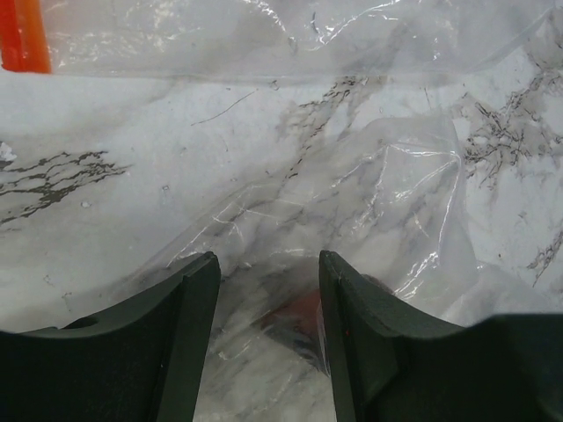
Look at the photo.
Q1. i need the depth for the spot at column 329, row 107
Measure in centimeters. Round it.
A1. 19 centimeters.

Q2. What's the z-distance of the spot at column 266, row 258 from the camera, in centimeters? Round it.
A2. 17 centimeters.

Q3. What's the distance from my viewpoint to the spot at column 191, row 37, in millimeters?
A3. 146 millimeters.

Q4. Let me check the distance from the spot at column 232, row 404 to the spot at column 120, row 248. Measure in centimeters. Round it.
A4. 9 centimeters.

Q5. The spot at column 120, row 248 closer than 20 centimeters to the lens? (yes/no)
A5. Yes.

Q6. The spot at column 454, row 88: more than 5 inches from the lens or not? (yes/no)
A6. Yes.

